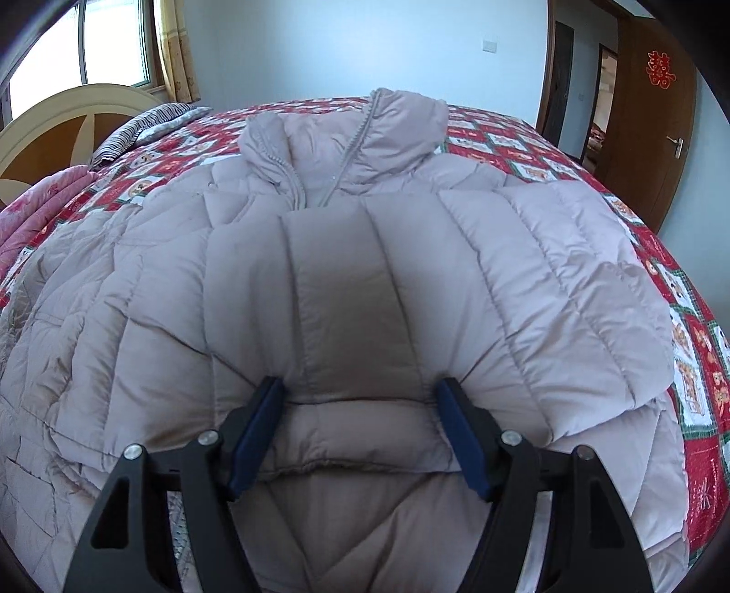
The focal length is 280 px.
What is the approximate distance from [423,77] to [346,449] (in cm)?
217.9

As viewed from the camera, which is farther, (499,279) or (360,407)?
(499,279)

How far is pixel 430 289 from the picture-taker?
0.397 ft

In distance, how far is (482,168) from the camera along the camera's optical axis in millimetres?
228

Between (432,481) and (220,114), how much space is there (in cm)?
148.9

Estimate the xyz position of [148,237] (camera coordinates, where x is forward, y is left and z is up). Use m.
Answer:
(0.166, 0.160, 0.057)

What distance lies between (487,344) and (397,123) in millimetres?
177

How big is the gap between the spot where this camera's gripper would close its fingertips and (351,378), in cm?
3.0

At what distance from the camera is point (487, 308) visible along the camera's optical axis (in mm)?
113

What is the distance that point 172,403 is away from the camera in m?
0.086

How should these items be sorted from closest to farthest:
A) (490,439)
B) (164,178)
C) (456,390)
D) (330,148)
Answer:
(490,439) < (456,390) < (330,148) < (164,178)

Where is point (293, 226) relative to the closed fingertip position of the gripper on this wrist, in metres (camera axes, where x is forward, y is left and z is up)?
(0.013, 0.035, 0.082)

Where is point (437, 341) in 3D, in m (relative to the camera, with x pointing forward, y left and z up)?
(0.107, -0.032, -0.012)

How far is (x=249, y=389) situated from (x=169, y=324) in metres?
0.055

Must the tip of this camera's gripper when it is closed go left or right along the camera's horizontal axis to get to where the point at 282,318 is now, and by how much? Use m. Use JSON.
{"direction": "left", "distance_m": 0.032}

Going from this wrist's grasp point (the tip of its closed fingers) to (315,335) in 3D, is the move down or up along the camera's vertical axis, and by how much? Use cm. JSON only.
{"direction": "up", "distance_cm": 2.7}

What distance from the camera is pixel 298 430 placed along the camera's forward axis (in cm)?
9.0

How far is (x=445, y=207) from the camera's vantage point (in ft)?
0.506

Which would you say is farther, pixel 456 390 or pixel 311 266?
pixel 311 266

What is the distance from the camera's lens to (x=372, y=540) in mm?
68

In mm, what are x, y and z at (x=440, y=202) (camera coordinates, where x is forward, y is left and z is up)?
(157, -51, 67)

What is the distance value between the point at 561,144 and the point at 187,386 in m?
4.145

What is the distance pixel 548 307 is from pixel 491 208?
0.072m

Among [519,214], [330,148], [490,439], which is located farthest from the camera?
[330,148]

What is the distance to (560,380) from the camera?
83 mm

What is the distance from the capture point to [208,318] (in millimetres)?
113

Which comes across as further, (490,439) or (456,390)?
(456,390)
